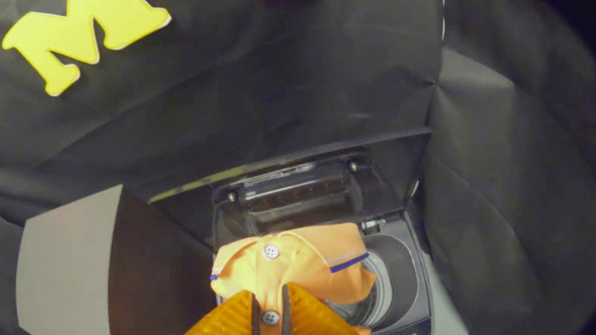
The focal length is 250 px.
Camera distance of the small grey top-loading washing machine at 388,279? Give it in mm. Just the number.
358
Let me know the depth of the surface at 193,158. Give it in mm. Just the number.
658
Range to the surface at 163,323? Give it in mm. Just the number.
225
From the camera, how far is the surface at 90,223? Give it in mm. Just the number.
228
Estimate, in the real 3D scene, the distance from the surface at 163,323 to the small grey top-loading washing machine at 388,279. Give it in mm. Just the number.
365
